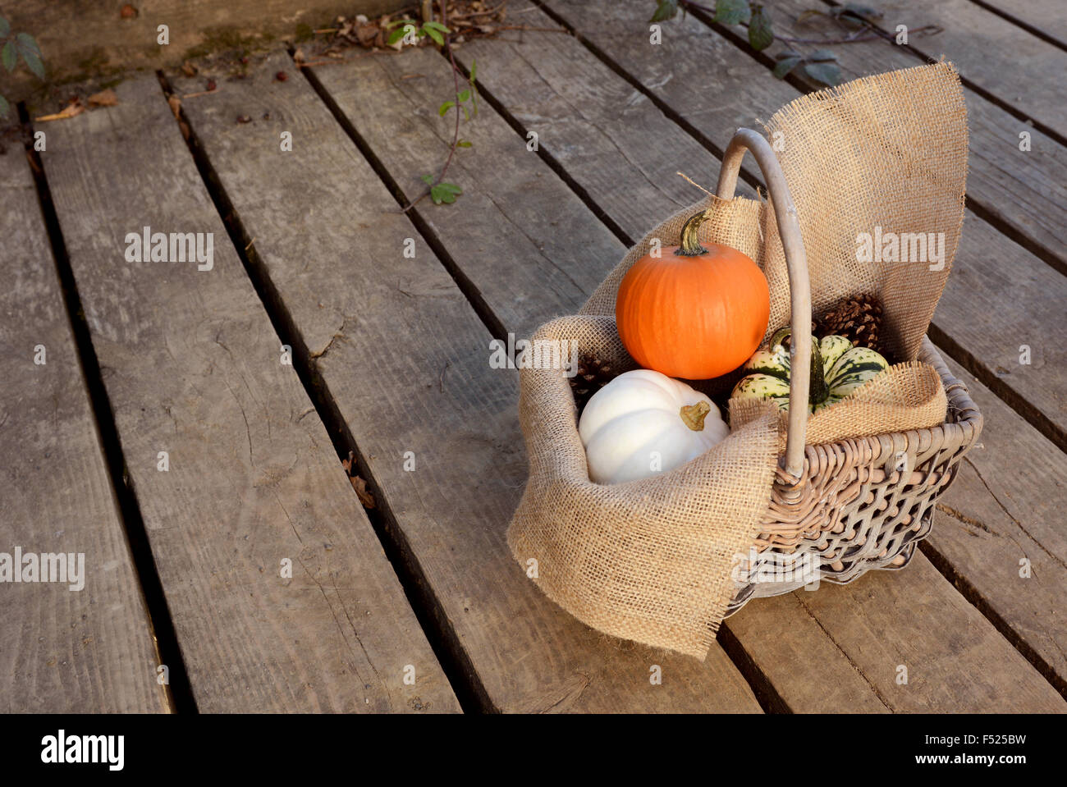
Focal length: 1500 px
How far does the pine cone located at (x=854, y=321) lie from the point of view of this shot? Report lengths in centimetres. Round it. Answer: approximately 135 centimetres
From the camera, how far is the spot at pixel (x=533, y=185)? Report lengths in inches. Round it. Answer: approximately 72 inches
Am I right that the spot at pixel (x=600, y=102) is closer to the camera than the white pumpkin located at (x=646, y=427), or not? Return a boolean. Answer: false
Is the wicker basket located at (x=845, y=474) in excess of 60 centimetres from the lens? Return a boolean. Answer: true
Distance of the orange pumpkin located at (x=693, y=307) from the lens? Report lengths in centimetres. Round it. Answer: approximately 128 centimetres
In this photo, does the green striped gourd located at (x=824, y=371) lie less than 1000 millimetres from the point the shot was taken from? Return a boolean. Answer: false
